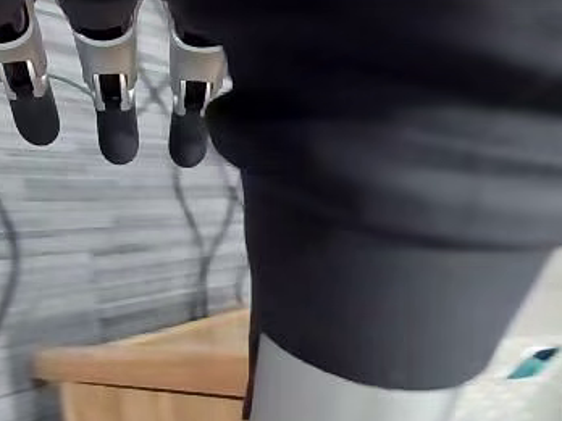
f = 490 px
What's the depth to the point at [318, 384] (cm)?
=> 7.4
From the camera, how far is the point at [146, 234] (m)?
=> 0.745
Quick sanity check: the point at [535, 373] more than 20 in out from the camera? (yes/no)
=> no
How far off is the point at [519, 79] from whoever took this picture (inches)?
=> 2.1
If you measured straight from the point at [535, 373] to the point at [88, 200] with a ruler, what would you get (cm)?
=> 58.4
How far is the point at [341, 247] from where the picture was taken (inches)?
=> 2.5
